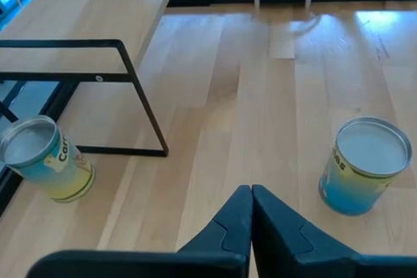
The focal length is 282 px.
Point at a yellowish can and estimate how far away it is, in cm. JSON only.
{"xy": [41, 159], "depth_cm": 30.1}
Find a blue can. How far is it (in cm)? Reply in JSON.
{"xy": [366, 166], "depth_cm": 25.7}
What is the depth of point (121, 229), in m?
0.341
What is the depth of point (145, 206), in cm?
35.6
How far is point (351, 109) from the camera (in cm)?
41.8
